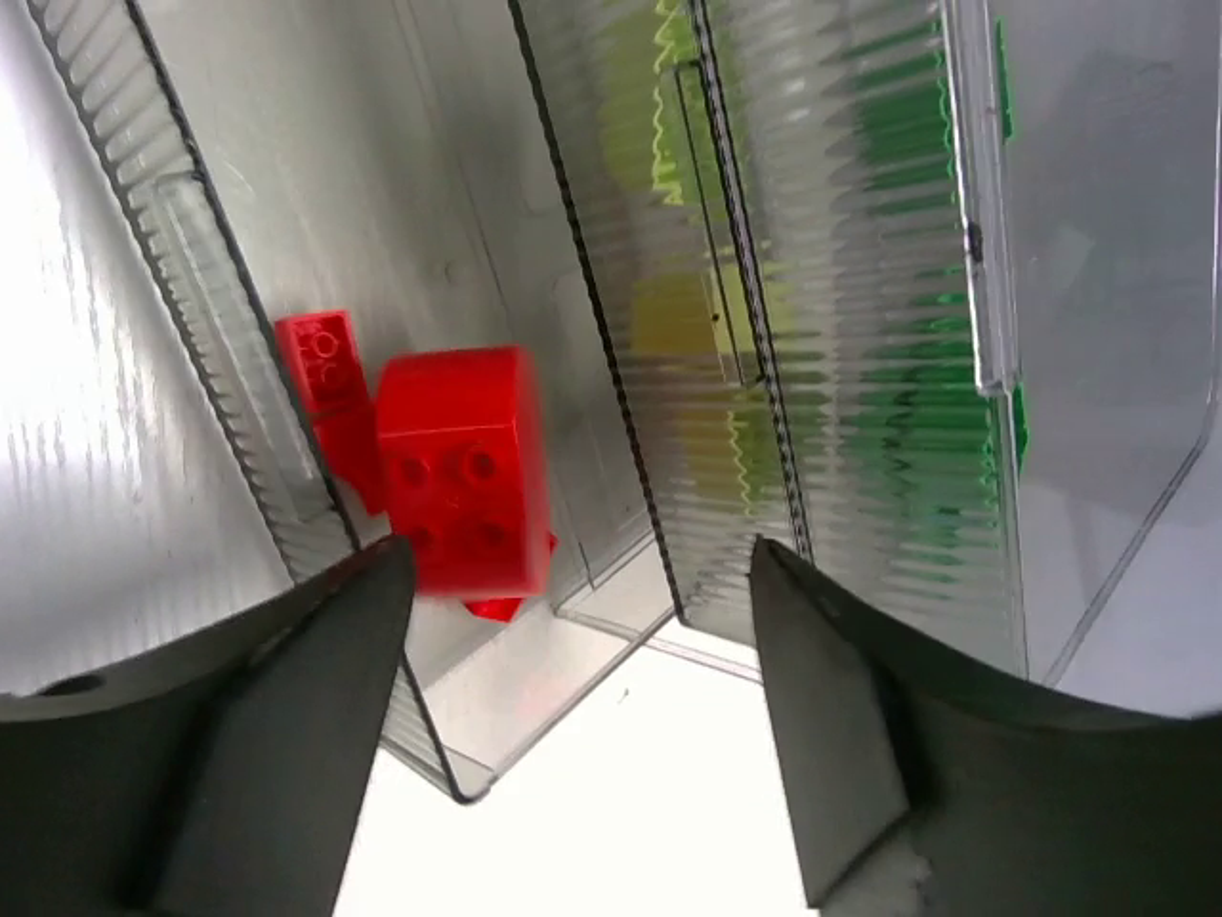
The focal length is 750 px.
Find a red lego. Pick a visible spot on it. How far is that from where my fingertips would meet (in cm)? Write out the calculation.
Where the fingertips would meet: at (579, 553), depth ~ 14.9 cm
Red lego: at (461, 430), depth ~ 15.4 cm
Forward = object depth - fingertip depth = 15.4 - 14.9 = 0.5 cm
Right of the fingertips ~ -2.5 cm
Down from the fingertips ~ -2.5 cm
Distance = sqrt(forward**2 + right**2 + down**2) = sqrt(0.5**2 + (-2.5)**2 + (-2.5)**2) = 3.6 cm
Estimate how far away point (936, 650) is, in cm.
9.0
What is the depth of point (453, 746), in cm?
24.5
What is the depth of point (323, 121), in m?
0.20
